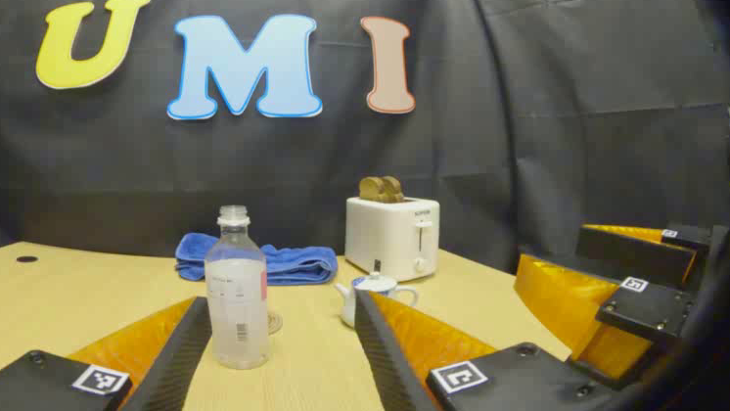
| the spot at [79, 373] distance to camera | 5.1 centimeters |
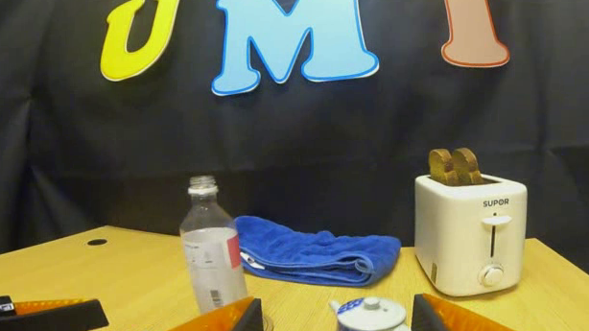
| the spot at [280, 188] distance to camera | 62.3 centimeters |
